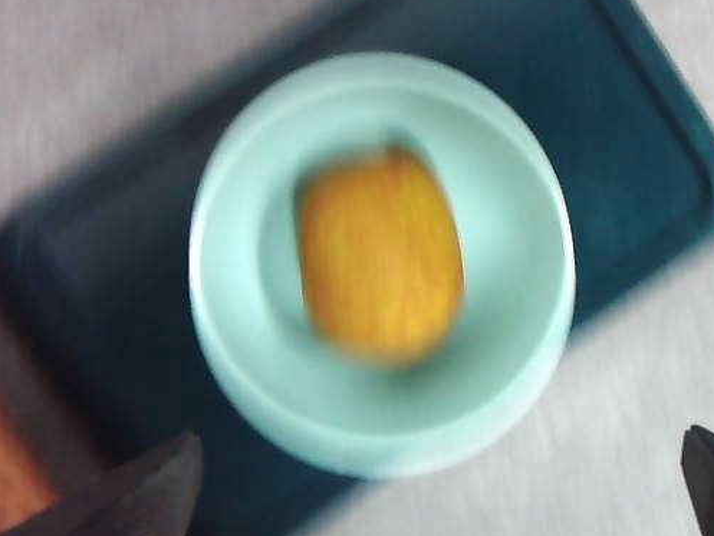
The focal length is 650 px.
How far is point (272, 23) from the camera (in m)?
0.269
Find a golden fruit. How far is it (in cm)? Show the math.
Position in the image: (379, 253)
Edge pixels: (301, 266), (458, 248)
Apparent size = √((458 − 301)² + (266 − 248)²) = 158 px
Physical size ≈ 5.6 cm
Distance from the camera = focal length × physical size / apparent size = 650 × 5.6 / 158 = 23.0 cm
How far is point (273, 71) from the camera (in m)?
0.266
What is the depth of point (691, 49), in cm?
28.0
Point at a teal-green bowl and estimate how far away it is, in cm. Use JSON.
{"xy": [506, 233], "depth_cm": 24.9}
